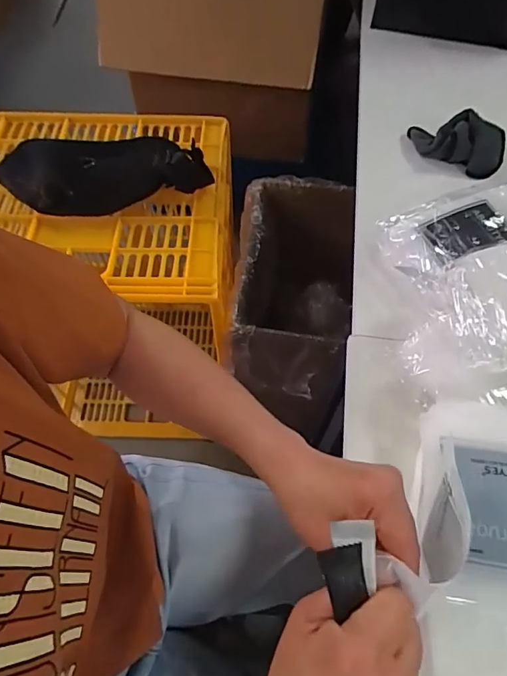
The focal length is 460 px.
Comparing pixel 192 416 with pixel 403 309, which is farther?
pixel 403 309

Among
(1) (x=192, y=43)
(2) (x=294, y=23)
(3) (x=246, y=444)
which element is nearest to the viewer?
(3) (x=246, y=444)

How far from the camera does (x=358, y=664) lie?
0.22m

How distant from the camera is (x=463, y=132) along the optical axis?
641 millimetres

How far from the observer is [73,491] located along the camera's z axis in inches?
13.31

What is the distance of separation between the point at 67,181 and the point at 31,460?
0.56 metres

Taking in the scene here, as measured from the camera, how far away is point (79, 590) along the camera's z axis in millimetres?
358

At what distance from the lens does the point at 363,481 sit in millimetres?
290

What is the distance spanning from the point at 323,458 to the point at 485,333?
0.20 m

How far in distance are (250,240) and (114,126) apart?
34.3cm

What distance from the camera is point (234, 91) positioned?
148.8 cm

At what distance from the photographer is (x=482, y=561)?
0.37 m

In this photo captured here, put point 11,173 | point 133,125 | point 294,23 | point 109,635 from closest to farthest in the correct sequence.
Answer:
1. point 109,635
2. point 11,173
3. point 133,125
4. point 294,23

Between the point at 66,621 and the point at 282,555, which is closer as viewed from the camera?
the point at 66,621

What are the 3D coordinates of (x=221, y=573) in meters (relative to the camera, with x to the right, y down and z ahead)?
(-0.037, 0.275, 0.524)

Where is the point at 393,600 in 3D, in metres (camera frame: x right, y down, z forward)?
(0.077, 0.144, 0.246)

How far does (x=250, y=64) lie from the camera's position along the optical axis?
4.113ft

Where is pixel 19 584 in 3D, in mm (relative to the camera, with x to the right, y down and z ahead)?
(-144, 151, 276)

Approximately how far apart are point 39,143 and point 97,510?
0.56m

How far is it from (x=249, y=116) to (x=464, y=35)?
2.814ft

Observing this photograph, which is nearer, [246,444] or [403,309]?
[246,444]

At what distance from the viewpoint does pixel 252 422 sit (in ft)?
1.10

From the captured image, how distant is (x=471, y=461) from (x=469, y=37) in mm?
791
